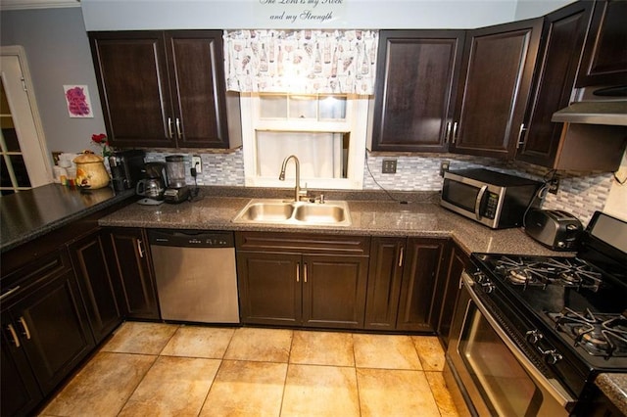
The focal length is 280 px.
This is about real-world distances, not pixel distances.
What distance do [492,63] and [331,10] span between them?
1.04m

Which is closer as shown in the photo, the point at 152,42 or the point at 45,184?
the point at 152,42

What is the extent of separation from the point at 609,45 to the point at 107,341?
3.28m

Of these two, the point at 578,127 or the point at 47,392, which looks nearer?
the point at 578,127

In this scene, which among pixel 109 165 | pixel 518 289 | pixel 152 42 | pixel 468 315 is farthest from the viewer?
pixel 109 165

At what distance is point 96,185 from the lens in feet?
7.24

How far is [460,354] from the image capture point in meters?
1.54

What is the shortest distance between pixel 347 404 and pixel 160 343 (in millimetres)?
1362

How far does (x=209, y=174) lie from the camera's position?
240cm

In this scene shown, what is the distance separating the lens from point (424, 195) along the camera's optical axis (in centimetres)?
232

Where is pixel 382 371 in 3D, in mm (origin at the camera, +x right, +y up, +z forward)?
(448, -1057, 1833)

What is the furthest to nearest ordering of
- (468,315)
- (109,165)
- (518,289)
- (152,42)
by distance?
(109,165), (152,42), (468,315), (518,289)

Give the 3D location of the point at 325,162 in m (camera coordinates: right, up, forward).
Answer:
(0.10, 0.39, 2.40)

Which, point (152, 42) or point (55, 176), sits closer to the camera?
point (152, 42)

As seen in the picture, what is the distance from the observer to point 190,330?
7.03 feet

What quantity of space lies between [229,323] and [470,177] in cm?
203

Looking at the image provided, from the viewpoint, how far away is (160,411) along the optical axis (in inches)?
61.7

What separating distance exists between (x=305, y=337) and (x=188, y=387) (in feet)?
2.64

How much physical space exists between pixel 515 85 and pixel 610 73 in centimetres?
47

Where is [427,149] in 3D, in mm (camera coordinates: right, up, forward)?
(801, 416, 1984)

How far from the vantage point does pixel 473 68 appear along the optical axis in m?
1.77

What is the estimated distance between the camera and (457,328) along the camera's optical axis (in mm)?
1608

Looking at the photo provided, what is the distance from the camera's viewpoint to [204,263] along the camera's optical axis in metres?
1.97
